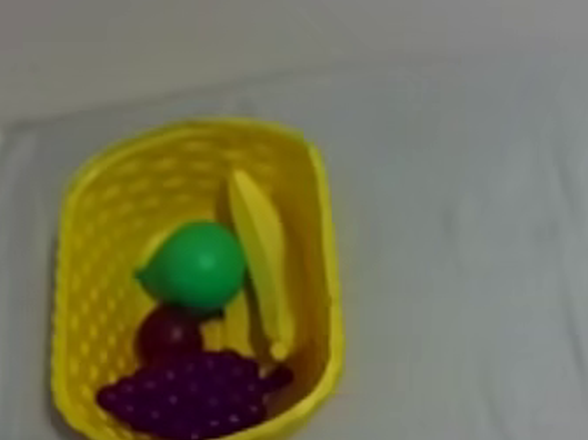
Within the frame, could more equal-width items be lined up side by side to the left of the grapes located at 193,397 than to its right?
no
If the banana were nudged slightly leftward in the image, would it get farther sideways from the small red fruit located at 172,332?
no
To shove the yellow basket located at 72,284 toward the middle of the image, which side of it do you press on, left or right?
left
